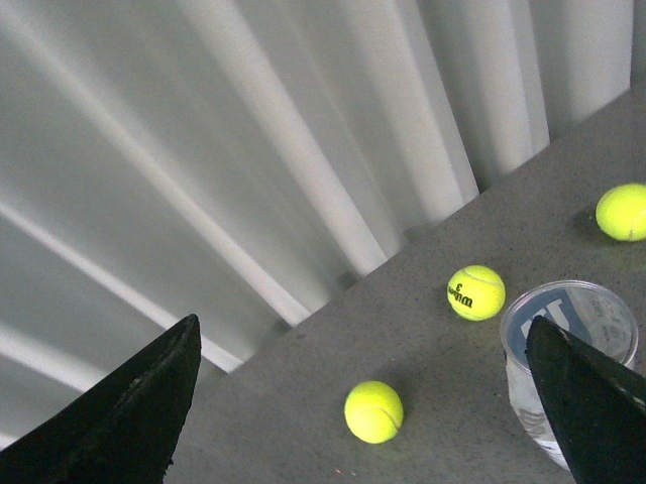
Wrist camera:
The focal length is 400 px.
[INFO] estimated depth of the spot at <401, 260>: 0.666 m
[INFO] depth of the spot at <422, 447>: 0.447 m
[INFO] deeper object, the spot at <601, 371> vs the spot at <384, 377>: the spot at <384, 377>
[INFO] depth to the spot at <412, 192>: 0.654 m
